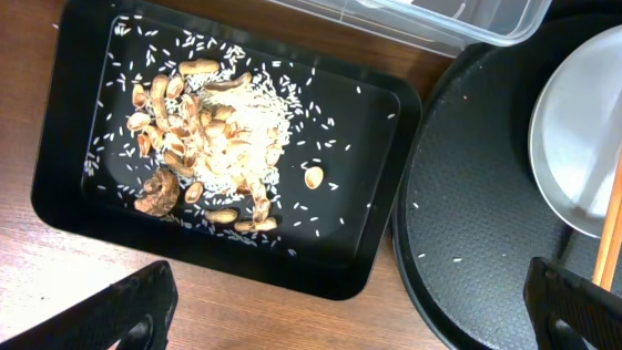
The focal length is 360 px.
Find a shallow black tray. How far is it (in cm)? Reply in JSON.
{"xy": [304, 261], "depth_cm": 33.0}
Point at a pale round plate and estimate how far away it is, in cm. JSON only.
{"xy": [580, 115], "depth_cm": 31.4}
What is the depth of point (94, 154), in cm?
30.9
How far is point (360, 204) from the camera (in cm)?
32.4
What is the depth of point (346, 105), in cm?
31.0
